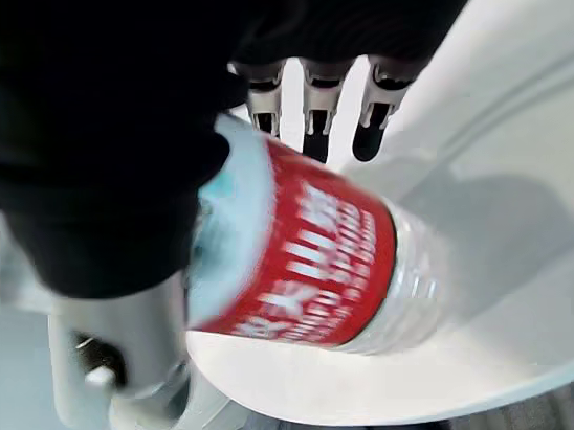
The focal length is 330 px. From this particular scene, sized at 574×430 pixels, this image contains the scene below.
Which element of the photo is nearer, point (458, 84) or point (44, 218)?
point (44, 218)

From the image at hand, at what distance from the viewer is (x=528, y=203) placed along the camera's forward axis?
0.14 metres

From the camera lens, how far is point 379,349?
0.14 m

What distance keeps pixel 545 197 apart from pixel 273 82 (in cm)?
11.2

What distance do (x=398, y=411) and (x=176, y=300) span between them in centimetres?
11.7

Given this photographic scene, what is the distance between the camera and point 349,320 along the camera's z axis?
12.3 centimetres

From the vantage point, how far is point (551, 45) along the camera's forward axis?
0.15 meters

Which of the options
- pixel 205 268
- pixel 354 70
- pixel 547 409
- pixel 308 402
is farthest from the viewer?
pixel 547 409

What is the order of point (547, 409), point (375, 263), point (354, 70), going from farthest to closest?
point (547, 409)
point (354, 70)
point (375, 263)

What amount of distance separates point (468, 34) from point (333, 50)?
0.17m

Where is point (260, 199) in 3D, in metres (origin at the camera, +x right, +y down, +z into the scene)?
(-0.007, -0.005, 0.095)

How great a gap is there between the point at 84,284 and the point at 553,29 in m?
0.21

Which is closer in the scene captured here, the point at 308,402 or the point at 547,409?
the point at 308,402

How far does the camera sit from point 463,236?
0.15 meters

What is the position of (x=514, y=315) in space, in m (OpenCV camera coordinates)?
(0.083, 0.037, 0.125)

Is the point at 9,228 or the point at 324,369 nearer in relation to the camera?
the point at 9,228

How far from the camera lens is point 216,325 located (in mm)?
99

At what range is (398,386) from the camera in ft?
0.47

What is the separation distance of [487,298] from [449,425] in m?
0.59

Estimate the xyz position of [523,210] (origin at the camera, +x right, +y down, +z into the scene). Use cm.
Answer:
(9.3, -0.1, 13.8)

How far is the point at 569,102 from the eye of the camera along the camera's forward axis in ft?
0.46

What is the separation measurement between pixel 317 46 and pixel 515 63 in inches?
5.62

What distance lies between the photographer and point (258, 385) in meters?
0.20
